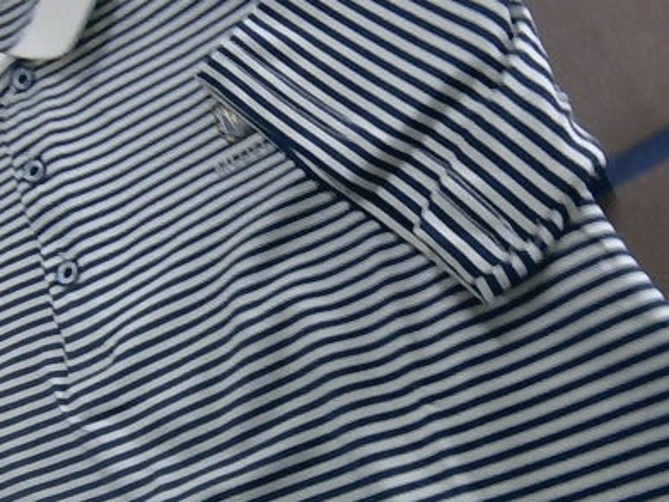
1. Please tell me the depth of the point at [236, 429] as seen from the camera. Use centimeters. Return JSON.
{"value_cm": 28.9}
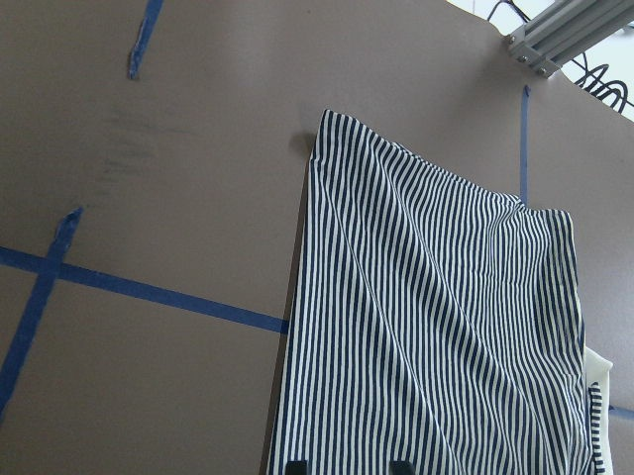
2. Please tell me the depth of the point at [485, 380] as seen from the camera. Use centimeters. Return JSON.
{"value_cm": 39.8}
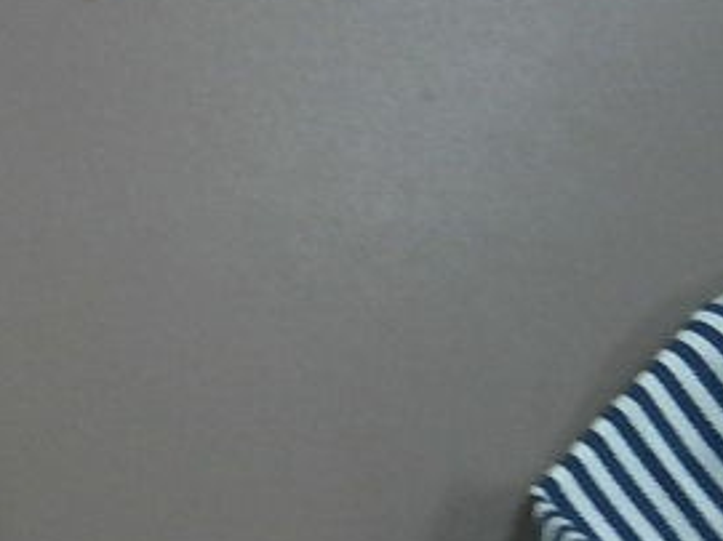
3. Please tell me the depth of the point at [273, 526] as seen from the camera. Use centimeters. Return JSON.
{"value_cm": 21.5}
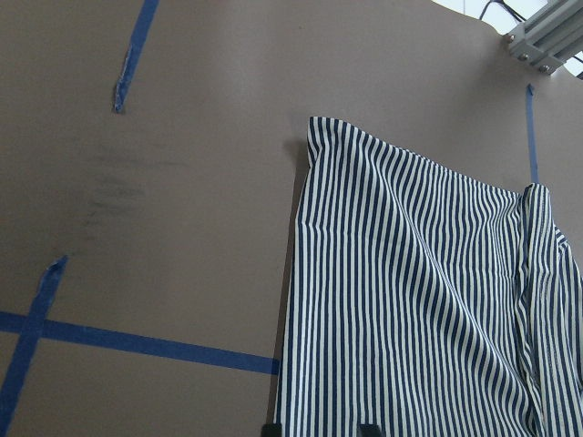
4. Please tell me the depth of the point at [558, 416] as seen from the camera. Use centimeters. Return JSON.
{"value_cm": 34.6}
